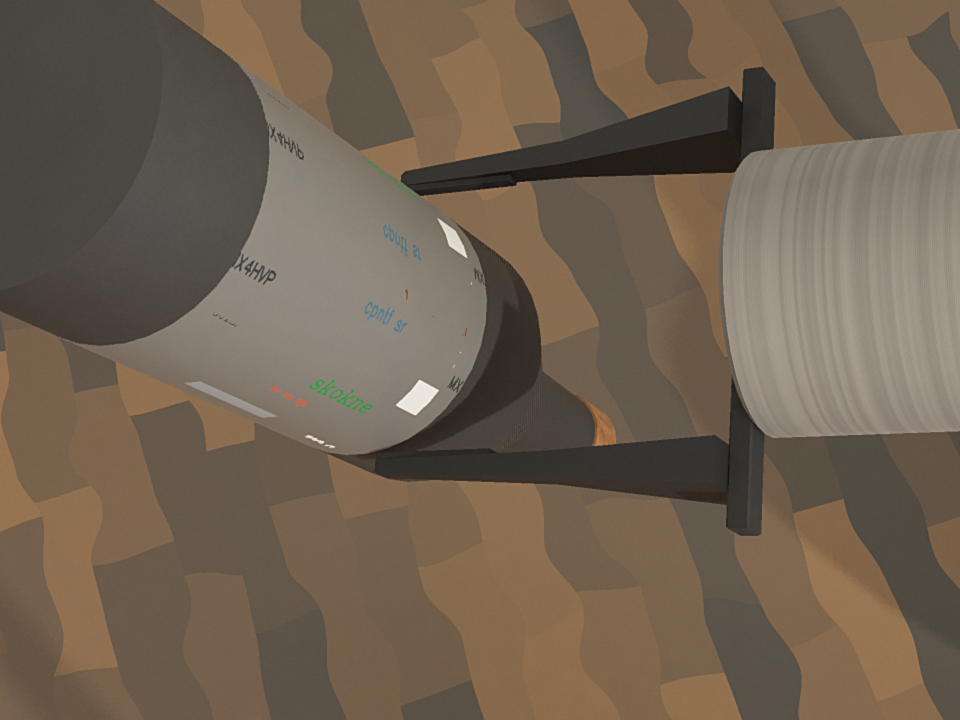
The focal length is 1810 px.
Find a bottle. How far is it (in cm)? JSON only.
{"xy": [252, 249], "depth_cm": 40.1}
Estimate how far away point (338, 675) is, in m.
0.701
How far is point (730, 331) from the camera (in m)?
0.428
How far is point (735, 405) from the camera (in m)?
0.451
